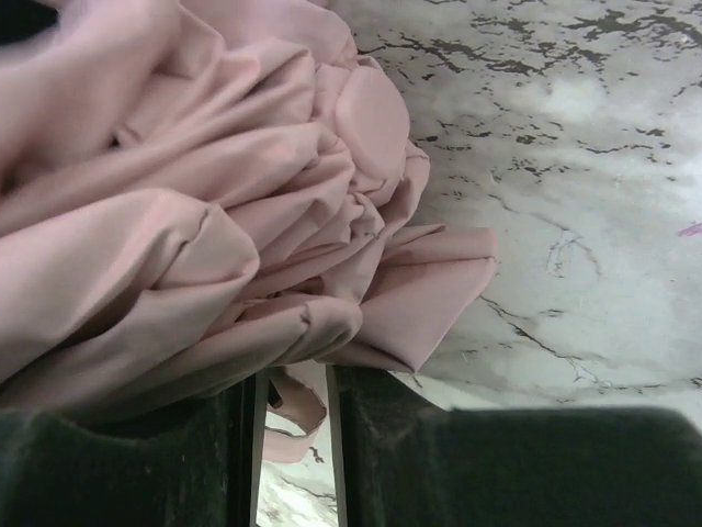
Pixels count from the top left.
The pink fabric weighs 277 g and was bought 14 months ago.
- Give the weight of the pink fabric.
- 277 g
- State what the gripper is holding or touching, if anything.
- possibly the pink fabric
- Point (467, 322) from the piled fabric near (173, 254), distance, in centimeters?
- Approximately 8.6 cm.
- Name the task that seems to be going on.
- handling or folding a cloth item
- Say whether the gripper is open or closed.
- slightly open
